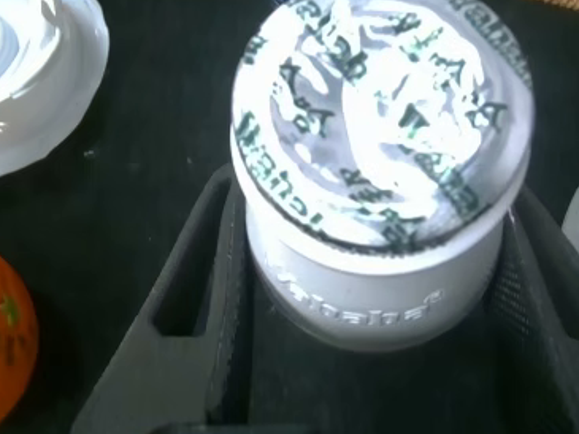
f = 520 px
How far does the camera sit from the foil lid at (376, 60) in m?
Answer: ~0.083 m
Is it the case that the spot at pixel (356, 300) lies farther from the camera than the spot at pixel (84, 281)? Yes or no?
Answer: no
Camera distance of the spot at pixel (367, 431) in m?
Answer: ~0.173 m
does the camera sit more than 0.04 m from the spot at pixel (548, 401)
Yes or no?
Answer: yes
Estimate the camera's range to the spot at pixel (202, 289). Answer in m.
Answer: ~0.107 m
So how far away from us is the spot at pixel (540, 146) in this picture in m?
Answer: ~0.183 m
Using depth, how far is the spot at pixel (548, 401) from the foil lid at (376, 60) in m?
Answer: ~0.064 m
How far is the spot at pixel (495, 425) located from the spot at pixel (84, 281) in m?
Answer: ~0.156 m
